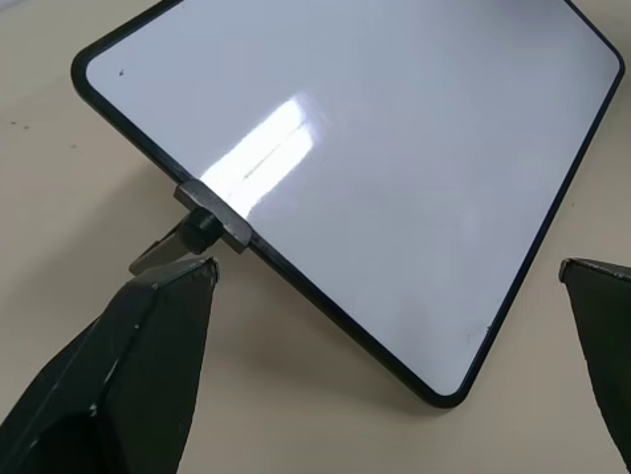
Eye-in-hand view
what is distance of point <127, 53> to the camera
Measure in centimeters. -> 19.5 cm, roughly.
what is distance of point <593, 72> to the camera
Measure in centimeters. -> That's 31.4 cm.
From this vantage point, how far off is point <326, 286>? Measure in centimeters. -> 20.3 cm from the camera.
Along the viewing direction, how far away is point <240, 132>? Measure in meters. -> Approximately 0.207 m.
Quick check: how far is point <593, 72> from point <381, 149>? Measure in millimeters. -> I get 178 mm.
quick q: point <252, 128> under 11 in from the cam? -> Yes
